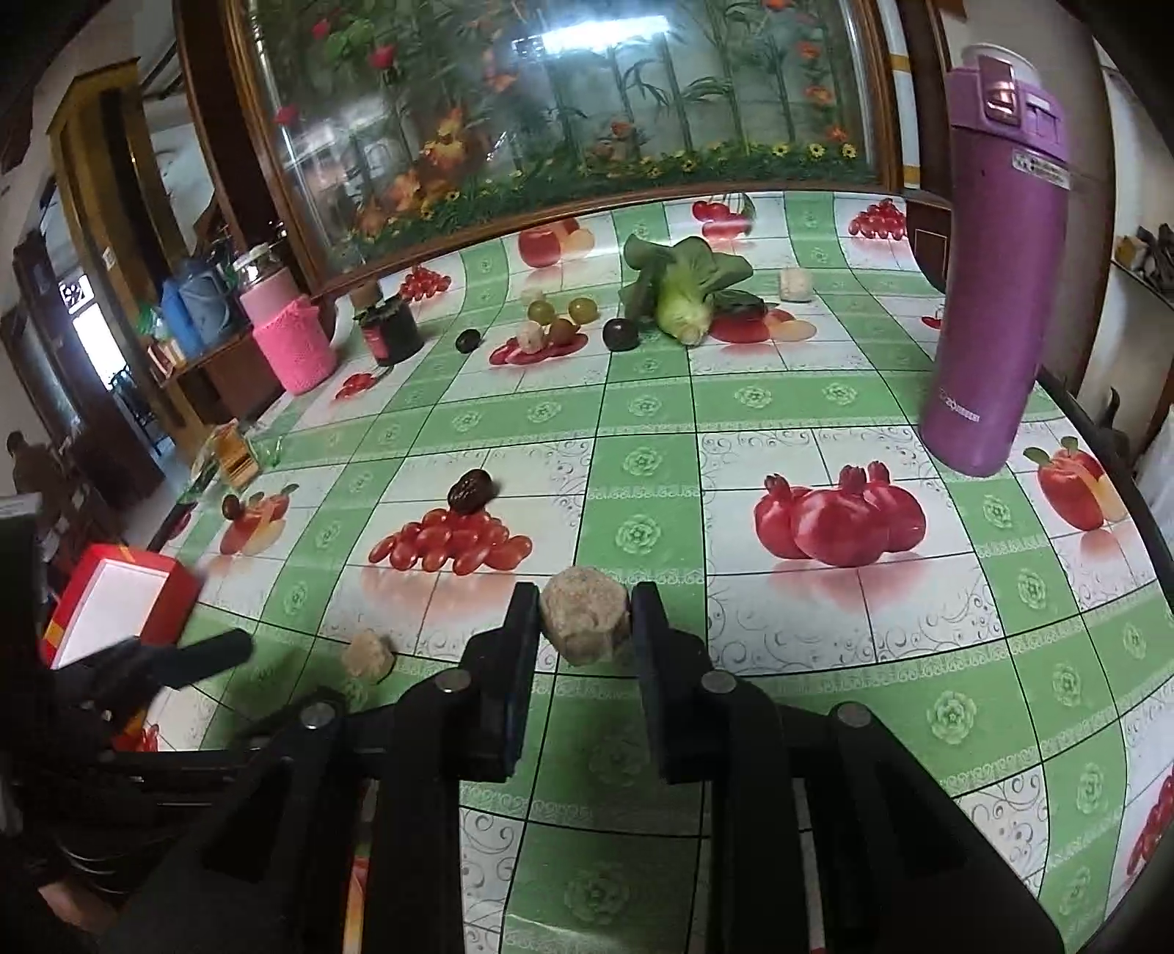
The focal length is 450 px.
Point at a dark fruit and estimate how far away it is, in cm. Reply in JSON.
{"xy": [475, 488], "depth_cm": 23.1}
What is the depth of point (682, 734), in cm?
6.7
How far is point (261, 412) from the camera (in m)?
0.457
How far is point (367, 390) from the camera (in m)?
0.402
